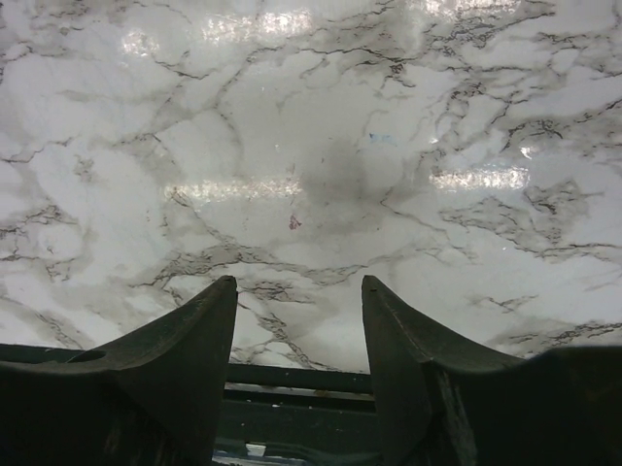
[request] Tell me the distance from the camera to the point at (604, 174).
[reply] 182 mm
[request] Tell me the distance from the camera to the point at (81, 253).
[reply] 253 mm
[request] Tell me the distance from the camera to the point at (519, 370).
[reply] 41 mm
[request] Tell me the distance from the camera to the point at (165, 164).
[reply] 217 mm
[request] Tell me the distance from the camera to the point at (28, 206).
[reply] 244 mm
